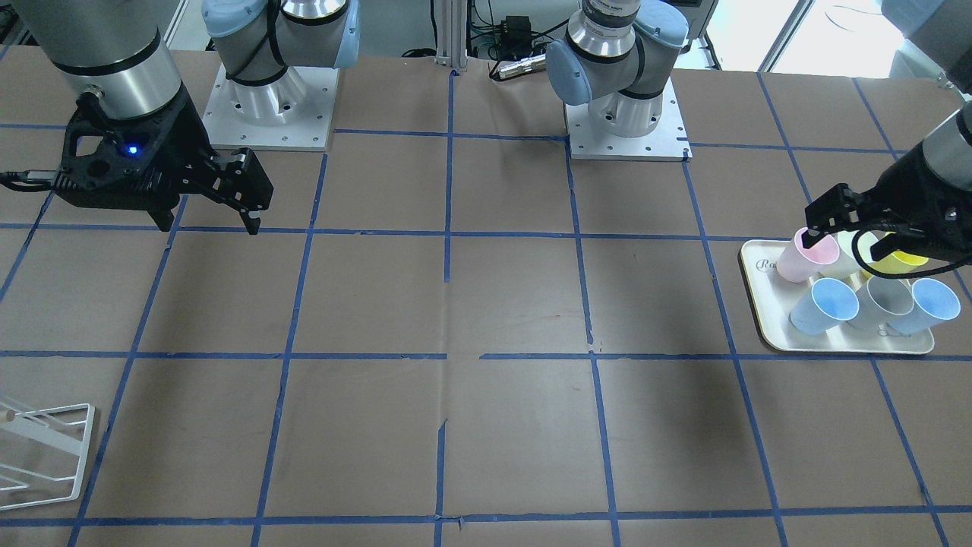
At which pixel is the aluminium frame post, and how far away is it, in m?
(452, 15), 1.090 m
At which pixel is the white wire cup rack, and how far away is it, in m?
(42, 452), 0.744 m
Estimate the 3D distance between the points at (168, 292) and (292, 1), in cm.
52.4
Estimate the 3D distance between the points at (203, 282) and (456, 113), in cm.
59.0
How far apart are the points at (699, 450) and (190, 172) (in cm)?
75.8
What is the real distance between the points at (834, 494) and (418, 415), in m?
0.621
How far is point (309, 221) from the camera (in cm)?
97.4
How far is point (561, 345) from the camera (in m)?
0.870
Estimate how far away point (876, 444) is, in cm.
81.7
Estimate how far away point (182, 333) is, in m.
0.852
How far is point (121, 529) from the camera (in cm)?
71.0
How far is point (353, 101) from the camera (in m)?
1.133
